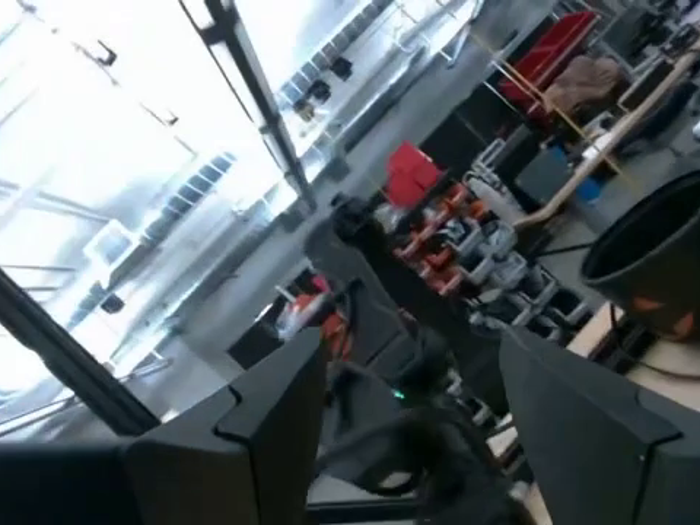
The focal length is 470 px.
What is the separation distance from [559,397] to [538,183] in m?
2.352

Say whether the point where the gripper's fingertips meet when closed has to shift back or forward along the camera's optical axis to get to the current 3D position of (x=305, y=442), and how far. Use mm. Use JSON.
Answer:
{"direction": "back", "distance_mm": 26}

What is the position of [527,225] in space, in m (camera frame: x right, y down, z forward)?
(0.873, -0.183, 2.282)

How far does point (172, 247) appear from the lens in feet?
13.437

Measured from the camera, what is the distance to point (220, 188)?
4090 millimetres

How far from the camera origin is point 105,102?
2.966m

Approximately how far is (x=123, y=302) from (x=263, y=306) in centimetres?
118.0

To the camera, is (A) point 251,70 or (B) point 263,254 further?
(B) point 263,254

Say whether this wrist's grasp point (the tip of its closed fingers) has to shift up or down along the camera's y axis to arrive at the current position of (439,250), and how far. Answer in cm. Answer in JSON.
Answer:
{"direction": "up", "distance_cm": 7.9}

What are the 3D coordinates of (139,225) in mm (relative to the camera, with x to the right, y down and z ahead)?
(-1694, -299, 3848)

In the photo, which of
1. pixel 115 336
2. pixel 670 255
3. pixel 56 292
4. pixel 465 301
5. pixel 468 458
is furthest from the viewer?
pixel 115 336

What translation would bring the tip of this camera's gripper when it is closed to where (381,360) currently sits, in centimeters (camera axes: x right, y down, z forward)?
(1.1, 6.2, 28.0)

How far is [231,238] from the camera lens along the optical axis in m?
4.317

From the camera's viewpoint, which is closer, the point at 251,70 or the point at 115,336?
the point at 251,70

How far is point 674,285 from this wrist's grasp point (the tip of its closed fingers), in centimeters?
45.8

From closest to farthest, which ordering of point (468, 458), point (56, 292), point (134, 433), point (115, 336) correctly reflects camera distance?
point (468, 458) < point (134, 433) < point (56, 292) < point (115, 336)

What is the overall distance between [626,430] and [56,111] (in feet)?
10.872

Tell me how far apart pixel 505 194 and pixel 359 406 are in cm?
240.4

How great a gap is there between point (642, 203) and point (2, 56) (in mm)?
2847

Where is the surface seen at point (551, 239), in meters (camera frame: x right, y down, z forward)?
(1.999, -0.224, 4.572)

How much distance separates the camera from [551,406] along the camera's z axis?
7.9cm

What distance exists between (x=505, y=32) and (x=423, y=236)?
121.12 inches

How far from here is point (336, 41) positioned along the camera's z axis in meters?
4.079

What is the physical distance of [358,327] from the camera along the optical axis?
429 mm

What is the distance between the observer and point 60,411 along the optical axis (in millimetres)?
3876

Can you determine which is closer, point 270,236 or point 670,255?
point 670,255

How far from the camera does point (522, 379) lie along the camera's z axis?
9.1 centimetres
